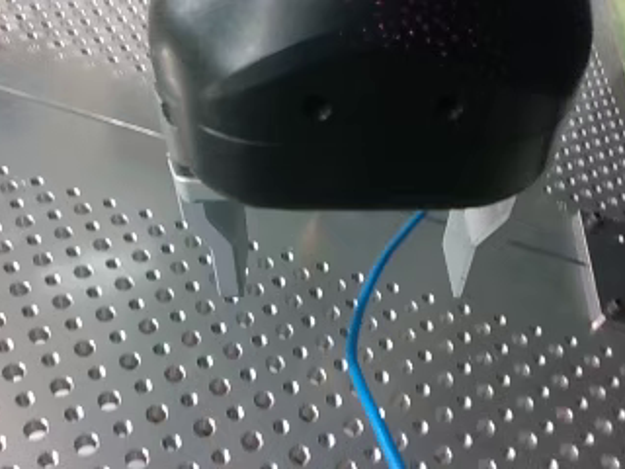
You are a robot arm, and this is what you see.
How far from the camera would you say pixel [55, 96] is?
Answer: Close to 376 mm.
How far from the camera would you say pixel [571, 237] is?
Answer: Close to 389 mm.
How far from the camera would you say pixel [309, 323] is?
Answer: Close to 294 mm.
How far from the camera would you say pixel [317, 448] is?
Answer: Close to 242 mm.
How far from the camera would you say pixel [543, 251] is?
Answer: Close to 373 mm.
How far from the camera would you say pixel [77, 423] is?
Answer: Close to 228 mm.
